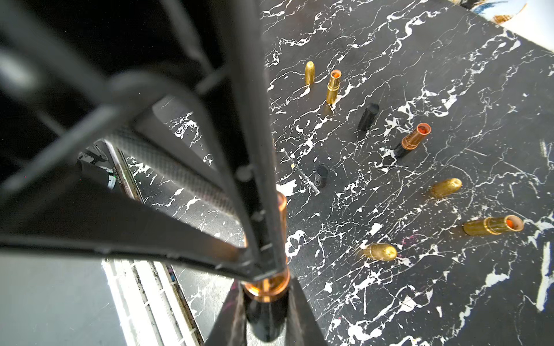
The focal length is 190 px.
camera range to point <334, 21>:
422 mm
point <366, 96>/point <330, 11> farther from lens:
point <330, 11>
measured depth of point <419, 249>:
268 mm
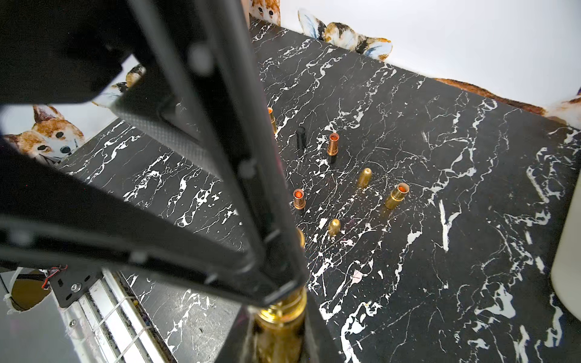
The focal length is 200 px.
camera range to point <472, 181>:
352 mm
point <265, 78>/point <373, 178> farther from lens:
point <265, 78>
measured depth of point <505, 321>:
268 mm
